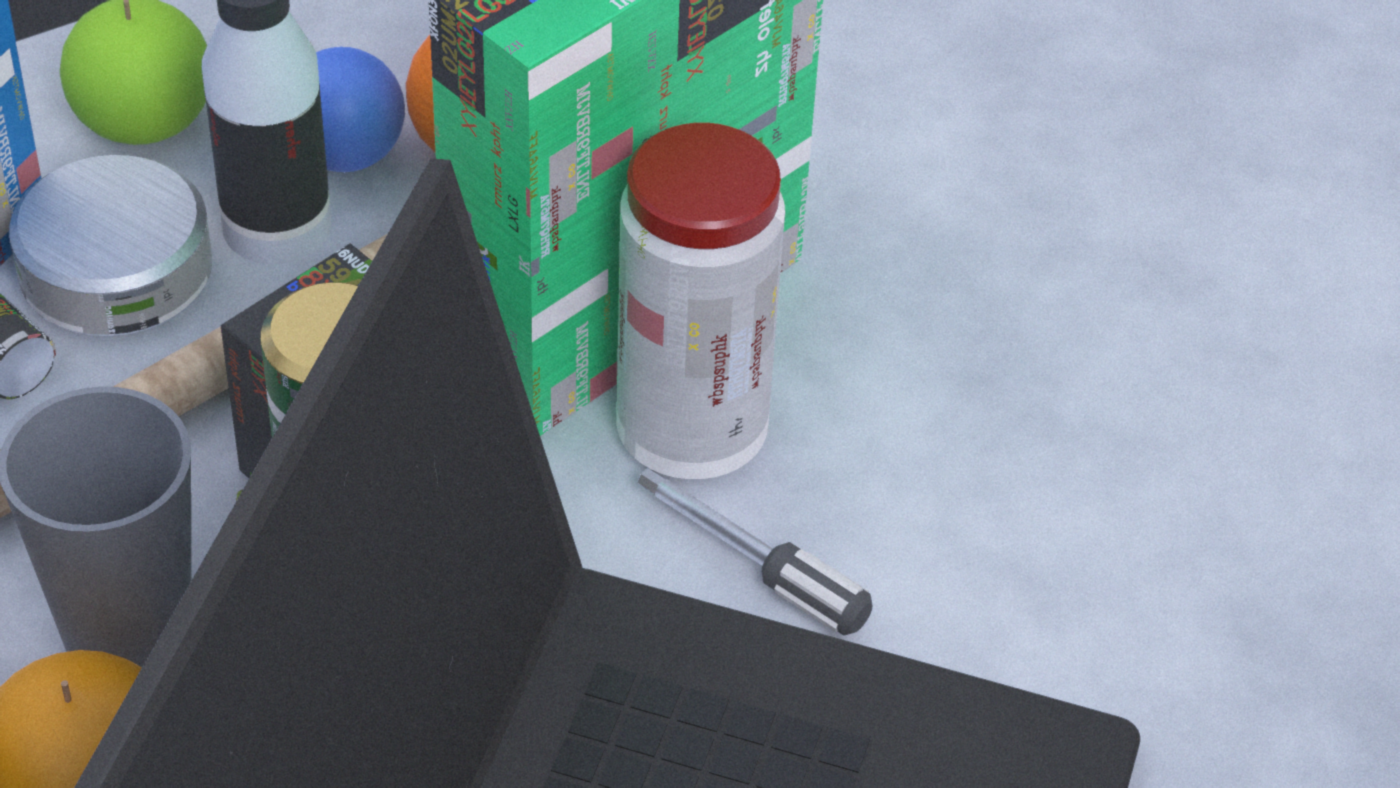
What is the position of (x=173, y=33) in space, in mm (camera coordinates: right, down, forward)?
(-237, -163, 1304)

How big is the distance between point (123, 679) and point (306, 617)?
5.28 inches

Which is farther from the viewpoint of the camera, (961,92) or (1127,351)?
(961,92)

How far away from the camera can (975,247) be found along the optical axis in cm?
131.3

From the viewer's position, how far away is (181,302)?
4.134 ft

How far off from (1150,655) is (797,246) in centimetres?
25.6

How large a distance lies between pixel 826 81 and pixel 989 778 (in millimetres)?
410

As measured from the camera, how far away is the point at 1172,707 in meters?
1.146

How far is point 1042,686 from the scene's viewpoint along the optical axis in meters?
1.150

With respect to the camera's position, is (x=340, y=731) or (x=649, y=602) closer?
(x=340, y=731)

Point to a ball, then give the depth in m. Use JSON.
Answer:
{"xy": [358, 108], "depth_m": 1.292}

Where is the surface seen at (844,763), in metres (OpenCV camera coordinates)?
(0.055, 0.141, 1.107)

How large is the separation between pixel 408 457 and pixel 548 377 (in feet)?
0.657

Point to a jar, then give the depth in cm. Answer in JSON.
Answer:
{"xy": [698, 299], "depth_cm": 112.7}

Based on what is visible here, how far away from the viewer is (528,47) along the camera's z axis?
107.5 centimetres

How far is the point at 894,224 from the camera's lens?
132.1cm

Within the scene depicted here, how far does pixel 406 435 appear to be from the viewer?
1.008 meters

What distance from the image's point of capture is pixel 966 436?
1.237 metres
